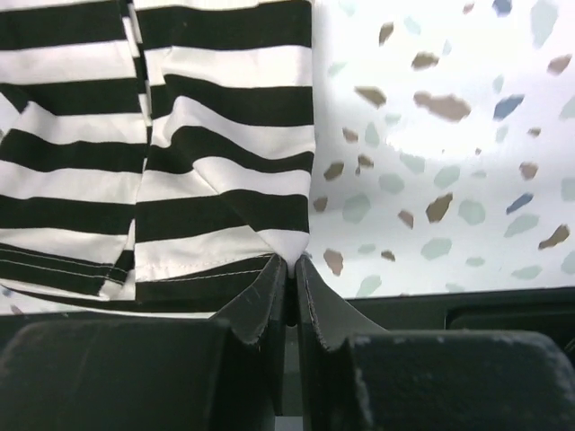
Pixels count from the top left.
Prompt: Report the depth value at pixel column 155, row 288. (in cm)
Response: 16.9 centimetres

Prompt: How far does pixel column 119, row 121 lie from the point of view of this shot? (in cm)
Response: 20.8 centimetres

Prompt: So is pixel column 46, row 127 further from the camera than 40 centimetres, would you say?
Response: no

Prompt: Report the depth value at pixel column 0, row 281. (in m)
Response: 0.190 metres

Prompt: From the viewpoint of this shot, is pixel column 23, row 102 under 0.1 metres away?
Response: no

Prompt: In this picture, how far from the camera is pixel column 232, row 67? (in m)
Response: 0.188 metres

